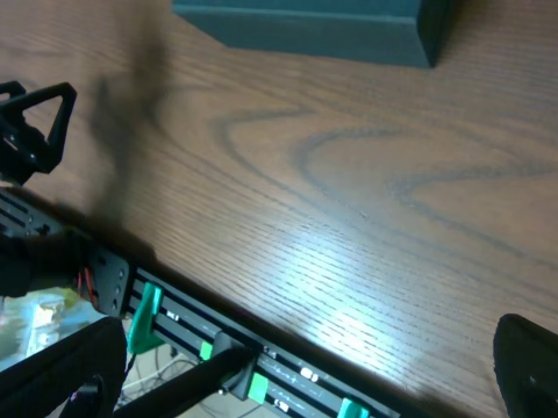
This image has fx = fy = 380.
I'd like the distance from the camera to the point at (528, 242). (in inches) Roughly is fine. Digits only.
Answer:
10
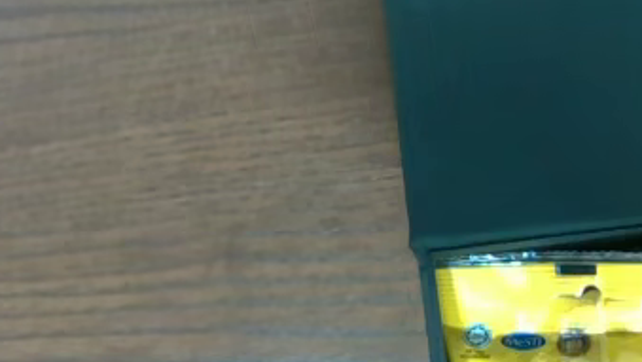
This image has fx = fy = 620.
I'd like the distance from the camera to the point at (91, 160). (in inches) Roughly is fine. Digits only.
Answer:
12
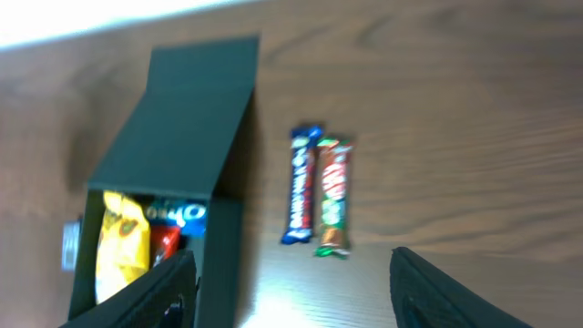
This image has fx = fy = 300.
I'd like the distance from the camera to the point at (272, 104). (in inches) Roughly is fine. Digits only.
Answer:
16
